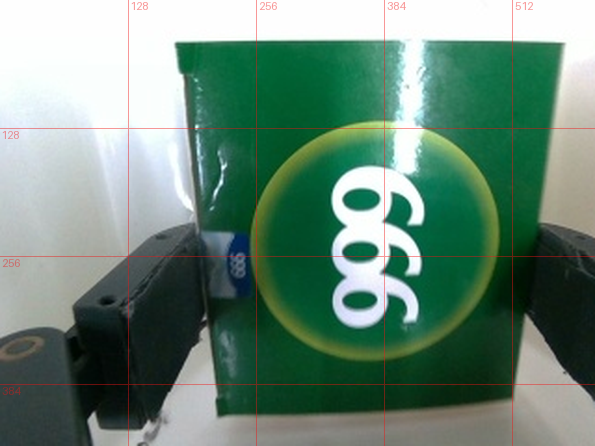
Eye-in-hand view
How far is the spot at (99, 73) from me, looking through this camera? 15.1 cm
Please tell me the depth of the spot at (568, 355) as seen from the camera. 7.7 cm
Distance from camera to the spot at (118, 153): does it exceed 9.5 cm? yes
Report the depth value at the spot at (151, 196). 16.5 cm
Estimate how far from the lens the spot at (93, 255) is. 17.1 cm
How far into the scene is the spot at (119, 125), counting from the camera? 15.6 cm
